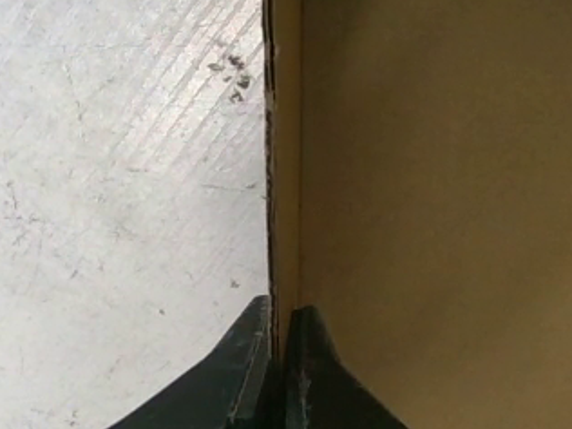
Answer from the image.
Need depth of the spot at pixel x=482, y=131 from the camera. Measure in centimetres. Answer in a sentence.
The estimated depth of the spot at pixel x=482, y=131 from the camera is 16.0 cm.
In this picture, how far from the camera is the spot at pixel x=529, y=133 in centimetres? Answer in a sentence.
The spot at pixel x=529, y=133 is at a depth of 15.9 cm.
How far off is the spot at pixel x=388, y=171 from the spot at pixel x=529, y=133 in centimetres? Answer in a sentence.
A straight line from the spot at pixel x=529, y=133 to the spot at pixel x=388, y=171 would be 3.3 cm long.
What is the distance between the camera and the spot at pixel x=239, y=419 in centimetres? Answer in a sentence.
The distance between the lens and the spot at pixel x=239, y=419 is 8.5 cm.
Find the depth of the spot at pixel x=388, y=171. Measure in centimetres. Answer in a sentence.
The spot at pixel x=388, y=171 lies at roughly 16.6 cm from the camera.
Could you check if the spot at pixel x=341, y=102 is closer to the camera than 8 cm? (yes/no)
No.
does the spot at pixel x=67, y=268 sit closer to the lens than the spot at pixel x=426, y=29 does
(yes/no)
No.
